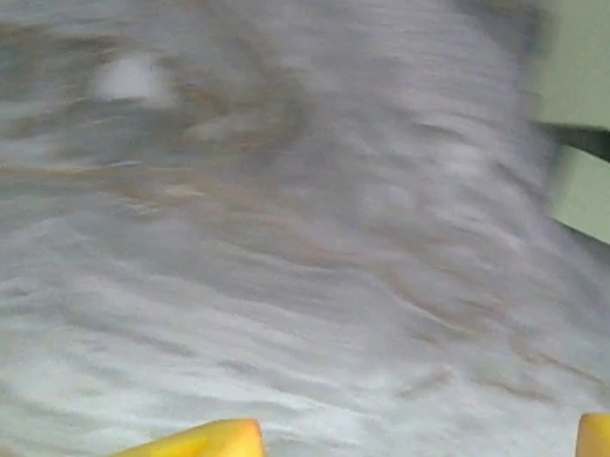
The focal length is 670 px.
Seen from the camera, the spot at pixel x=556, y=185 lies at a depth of twelve inches.
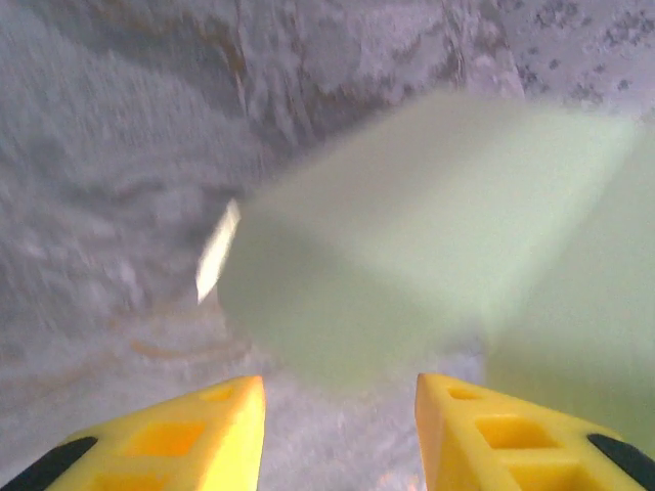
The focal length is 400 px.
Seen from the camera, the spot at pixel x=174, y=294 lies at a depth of seven inches.
